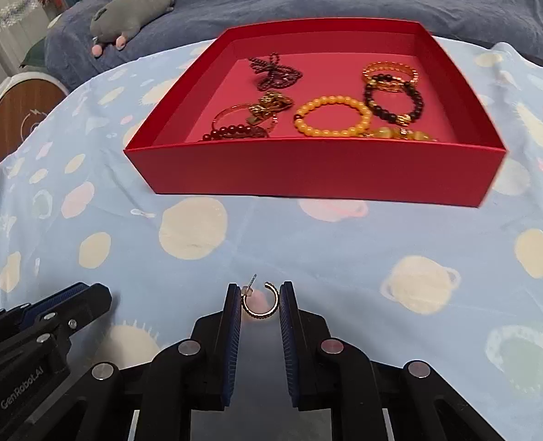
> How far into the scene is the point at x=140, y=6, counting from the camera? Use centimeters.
About 82.0 centimeters.
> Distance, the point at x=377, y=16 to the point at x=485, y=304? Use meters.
About 0.835 meters.
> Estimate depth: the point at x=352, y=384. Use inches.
About 2.4 inches.
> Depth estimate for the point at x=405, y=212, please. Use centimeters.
About 15.8 centimeters.
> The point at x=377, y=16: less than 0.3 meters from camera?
Nope.
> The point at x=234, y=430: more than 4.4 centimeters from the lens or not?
Yep.
